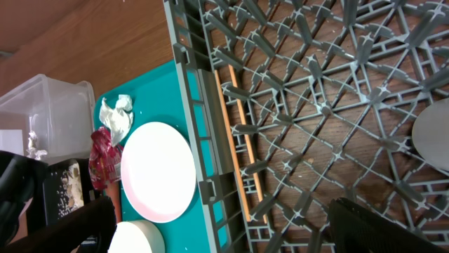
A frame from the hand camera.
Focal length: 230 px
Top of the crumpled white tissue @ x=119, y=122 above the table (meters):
0.04
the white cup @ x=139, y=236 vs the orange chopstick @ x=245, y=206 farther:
white cup
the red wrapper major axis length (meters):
0.13
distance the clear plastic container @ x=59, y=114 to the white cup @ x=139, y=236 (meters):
0.30
